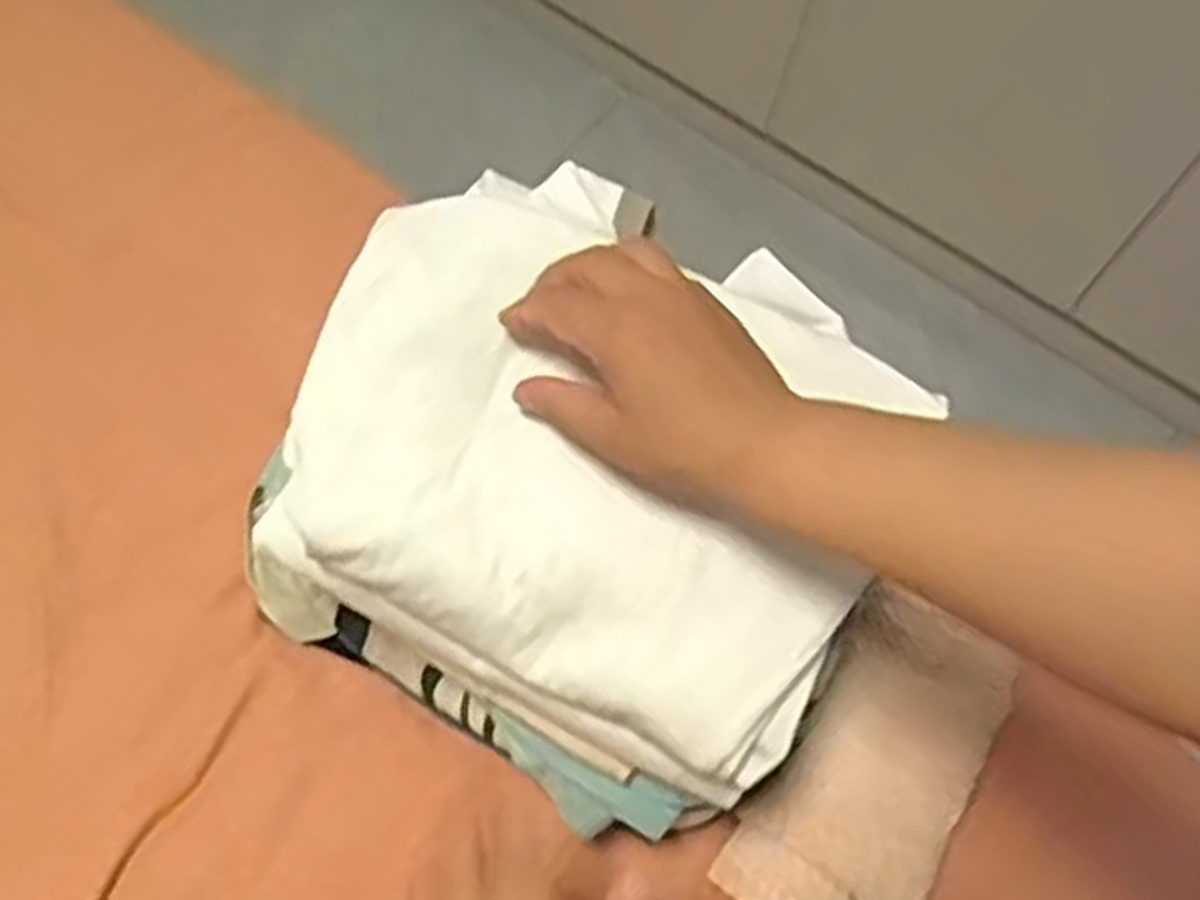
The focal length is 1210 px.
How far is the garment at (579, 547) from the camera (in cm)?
56.2
